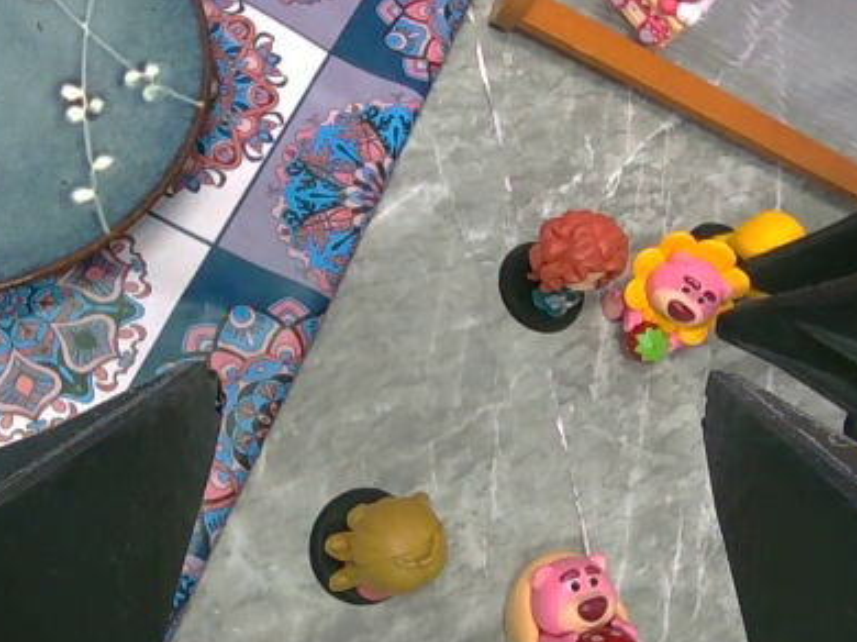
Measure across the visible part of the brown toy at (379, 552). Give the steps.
Real span ≈ 4.0 cm
Opposite edges: (379, 491), (379, 601)
Span in pixels = 601 - 491 = 110 px
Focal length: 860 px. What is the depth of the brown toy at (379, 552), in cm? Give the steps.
Depth = focal length × real span / span in pixels = 860 × 4.0 / 110 = 31.3 cm
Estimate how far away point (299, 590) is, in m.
0.346
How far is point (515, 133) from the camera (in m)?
0.451
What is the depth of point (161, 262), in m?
0.359
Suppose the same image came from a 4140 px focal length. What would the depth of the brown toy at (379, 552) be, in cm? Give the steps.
Depth = focal length × real span / span in pixels = 4140 × 4.0 / 110 = 150.5 cm
